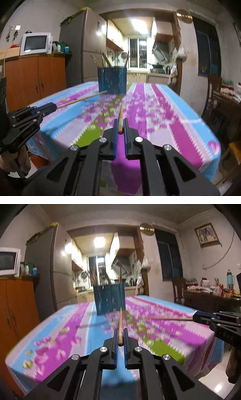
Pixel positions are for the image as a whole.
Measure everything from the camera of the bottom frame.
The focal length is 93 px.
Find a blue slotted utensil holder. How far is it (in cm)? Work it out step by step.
Position in the image: (109, 299)
Opposite edges: (94, 300), (125, 295)
Size in the image = √((125 − 94)² + (300 − 295)²) = 31 px
Real size ≈ 14.5 cm
Depth = focal length × real size ÷ size in the image = 93 × 14.5 ÷ 31 = 43.5 cm
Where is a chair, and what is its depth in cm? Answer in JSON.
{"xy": [179, 290], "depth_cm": 177.2}
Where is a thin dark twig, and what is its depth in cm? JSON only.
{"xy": [90, 325], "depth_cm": 32.0}
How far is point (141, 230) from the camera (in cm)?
139.0
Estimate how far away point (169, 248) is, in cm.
168.5
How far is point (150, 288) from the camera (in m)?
1.667
